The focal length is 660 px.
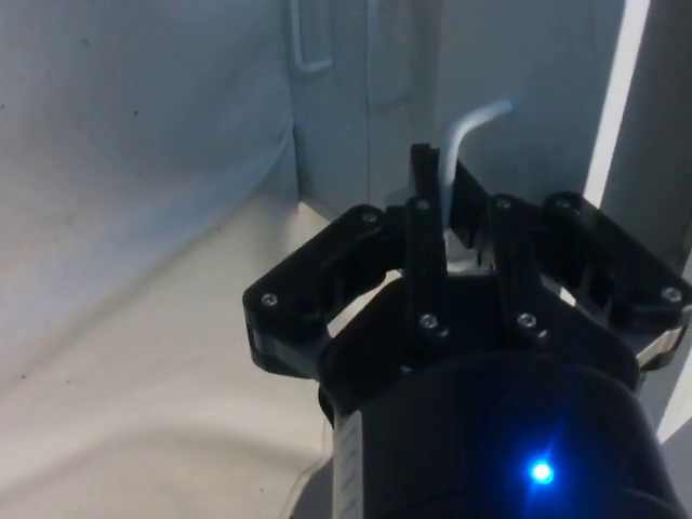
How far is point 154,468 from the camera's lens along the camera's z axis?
2.066 ft

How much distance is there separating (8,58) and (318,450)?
53.6cm

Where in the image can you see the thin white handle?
(470,123)

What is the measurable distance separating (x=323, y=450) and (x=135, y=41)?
51.9cm

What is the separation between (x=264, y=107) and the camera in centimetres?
50.6

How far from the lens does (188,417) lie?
24.57 inches

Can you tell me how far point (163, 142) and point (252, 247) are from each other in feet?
0.42

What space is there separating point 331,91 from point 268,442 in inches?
16.17

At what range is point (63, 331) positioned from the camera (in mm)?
492

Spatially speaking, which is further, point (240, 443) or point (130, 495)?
point (240, 443)

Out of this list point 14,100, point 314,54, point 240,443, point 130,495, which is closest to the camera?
point 14,100

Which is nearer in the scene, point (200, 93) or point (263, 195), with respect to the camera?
point (200, 93)

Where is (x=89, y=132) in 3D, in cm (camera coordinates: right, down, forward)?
(-16.9, -9.1, 43.3)

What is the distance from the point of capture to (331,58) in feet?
1.47

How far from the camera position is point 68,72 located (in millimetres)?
408

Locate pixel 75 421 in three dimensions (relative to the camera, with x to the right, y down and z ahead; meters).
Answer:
(-0.223, 0.122, 0.541)

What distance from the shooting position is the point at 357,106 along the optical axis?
450 millimetres

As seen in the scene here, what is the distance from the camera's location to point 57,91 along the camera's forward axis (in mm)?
409
